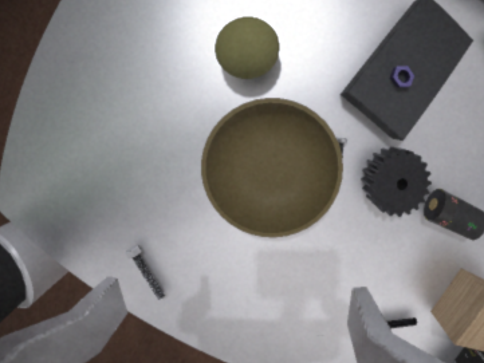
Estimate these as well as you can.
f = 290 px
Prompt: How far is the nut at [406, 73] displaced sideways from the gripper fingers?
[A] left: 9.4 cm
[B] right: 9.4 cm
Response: B

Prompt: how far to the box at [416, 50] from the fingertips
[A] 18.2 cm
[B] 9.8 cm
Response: A

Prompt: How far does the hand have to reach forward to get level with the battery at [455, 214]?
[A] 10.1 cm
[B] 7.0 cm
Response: A

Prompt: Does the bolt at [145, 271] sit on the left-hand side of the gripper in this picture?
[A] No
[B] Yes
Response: B

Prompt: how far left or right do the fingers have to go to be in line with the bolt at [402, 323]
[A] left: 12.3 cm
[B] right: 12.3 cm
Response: B

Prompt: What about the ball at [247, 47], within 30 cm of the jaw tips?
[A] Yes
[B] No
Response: A

